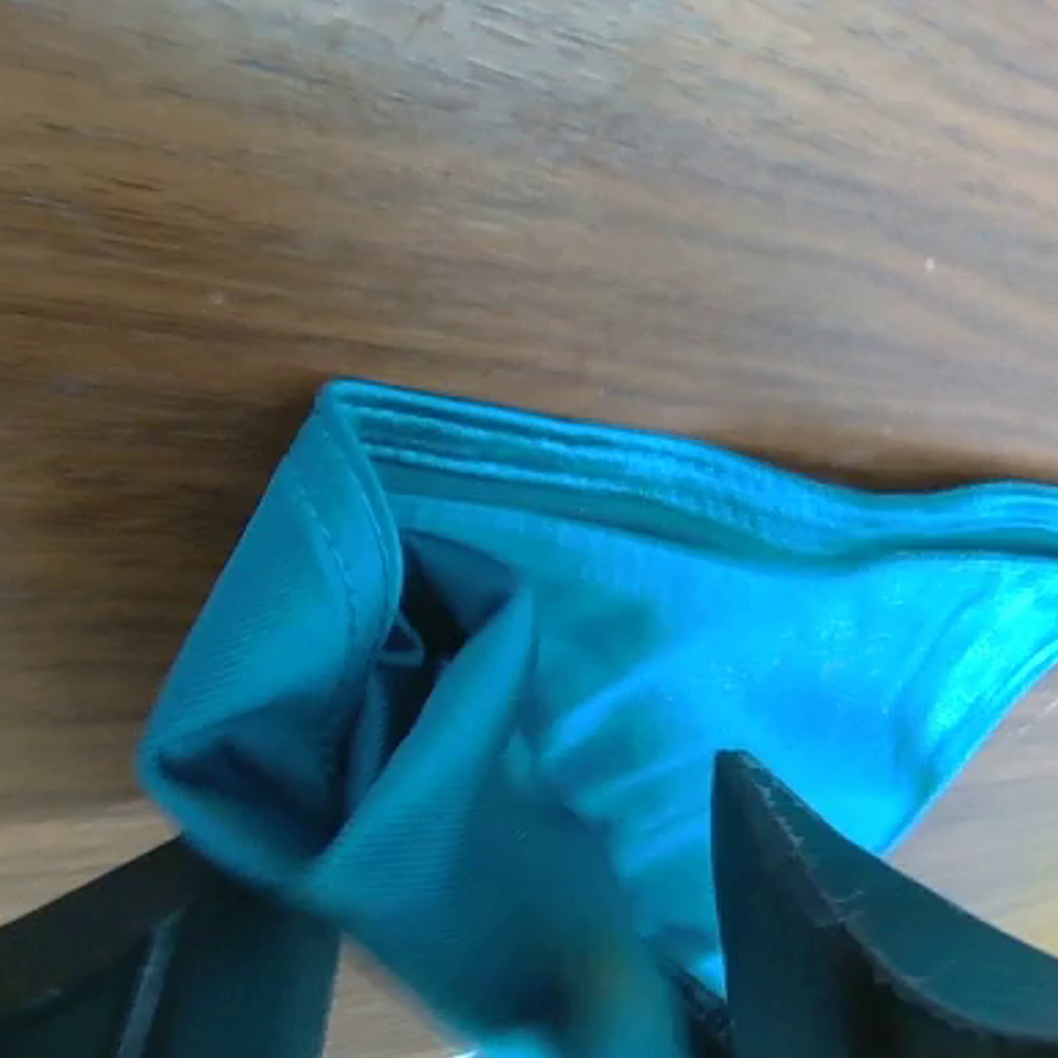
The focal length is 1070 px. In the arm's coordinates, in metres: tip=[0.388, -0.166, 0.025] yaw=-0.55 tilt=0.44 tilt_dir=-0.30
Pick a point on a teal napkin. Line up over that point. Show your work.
Teal napkin: pixel (479, 649)
Where the gripper would land: (533, 767)
Gap right in the image ≈ -0.007 m
Gap up in the image ≈ 0.029 m
Image right, in the arm's axes = (cos(yaw), sin(yaw)) = (cos(-0.55), sin(-0.55)) = (0.853, -0.523)
Image up, in the arm's axes = (-sin(yaw), cos(yaw)) = (0.523, 0.853)
Move = gap right · image right + gap up · image up = -0.007 · (0.853, -0.523) + 0.029 · (0.523, 0.853) = (0.009, 0.028) m
New position = tip + move = (0.388, -0.166) + (0.009, 0.028) = (0.397, -0.138) m
Length of the move = √(0.009² + 0.028²) = 0.029 m
Lined up already (within 0.02 m)? 0.029 ≥ 0.02, so no
